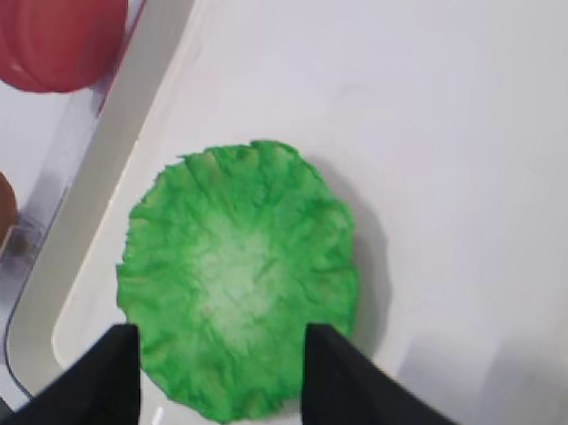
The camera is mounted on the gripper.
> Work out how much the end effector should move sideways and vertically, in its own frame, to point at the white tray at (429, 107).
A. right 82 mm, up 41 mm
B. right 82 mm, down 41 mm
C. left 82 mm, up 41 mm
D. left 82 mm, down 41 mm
A.
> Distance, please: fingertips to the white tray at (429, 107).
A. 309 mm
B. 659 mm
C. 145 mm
C.
